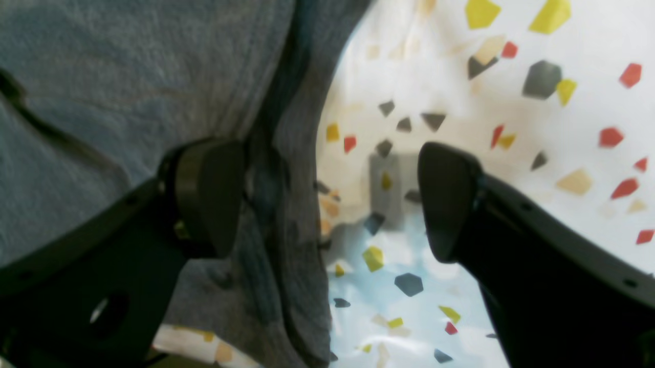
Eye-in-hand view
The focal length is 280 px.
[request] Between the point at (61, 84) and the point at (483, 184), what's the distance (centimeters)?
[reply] 17cm
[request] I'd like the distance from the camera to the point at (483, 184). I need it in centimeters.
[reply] 7cm
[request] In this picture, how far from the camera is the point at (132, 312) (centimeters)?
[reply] 6cm
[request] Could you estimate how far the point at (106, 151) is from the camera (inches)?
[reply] 5in
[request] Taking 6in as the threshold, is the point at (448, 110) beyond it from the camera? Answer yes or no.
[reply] no
